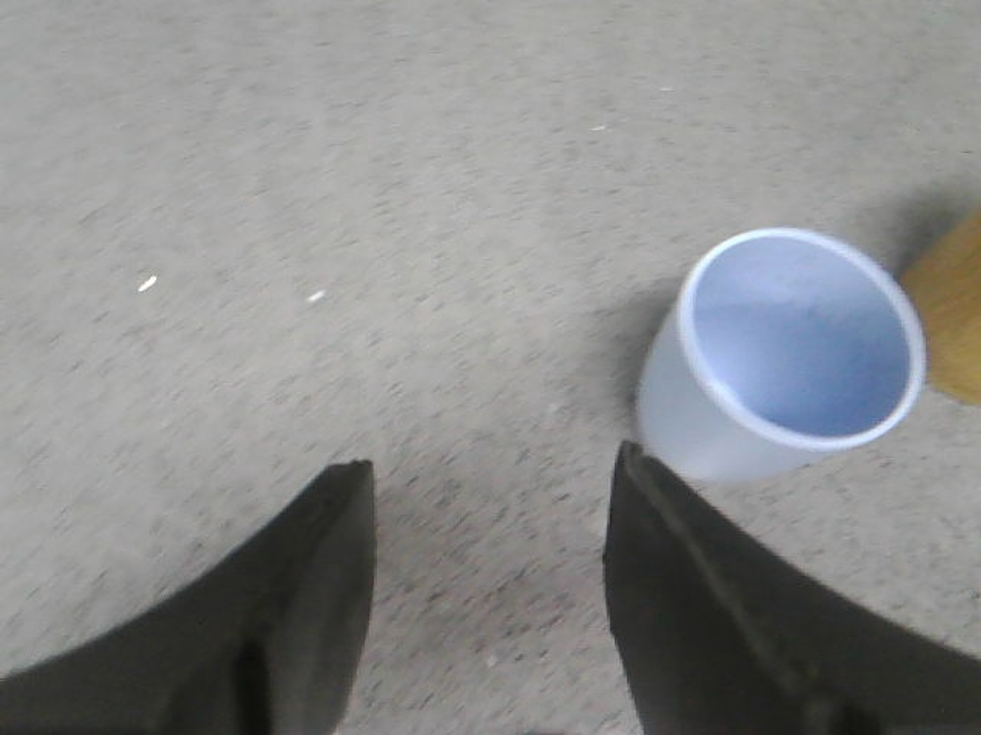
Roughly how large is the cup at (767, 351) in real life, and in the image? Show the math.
True span ~ 9.9 cm
Edges: (639, 394), (909, 304)
Span in the image = sqrt((909 - 639)**2 + (394 - 304)**2) = 285 px
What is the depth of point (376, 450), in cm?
32.1
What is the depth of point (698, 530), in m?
0.092
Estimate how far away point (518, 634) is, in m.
0.297
